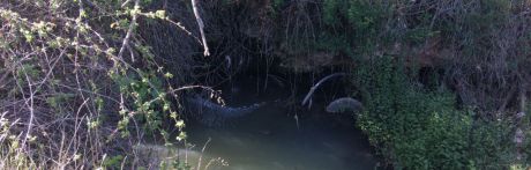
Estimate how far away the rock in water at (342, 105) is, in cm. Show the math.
Edge pixels: (325, 108), (363, 105)
Physical size: about 41.6 cm
Size in pixels = sqrt((363 - 325)^2 + (108 - 105)^2) = 38 px
Focal length: about 640 px
Distance = focal length * physical size / size in pixels = 640 * 41.6 / 38 = 700.6 cm
